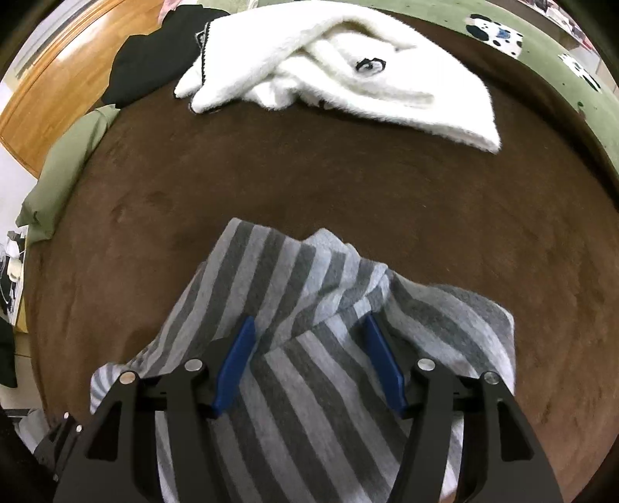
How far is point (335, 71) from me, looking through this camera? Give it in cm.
18.6 cm
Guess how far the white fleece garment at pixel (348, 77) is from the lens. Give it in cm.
18.2 cm
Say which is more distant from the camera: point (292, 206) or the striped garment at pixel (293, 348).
point (292, 206)
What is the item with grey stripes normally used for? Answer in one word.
Wearing
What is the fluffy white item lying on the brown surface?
A fleecy piece of fabric
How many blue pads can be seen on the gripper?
There are two blue pads on the gripper.
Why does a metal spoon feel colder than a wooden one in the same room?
Metal conducts heat away from your hand faster than wood does.
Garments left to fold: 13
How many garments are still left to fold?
13 garments
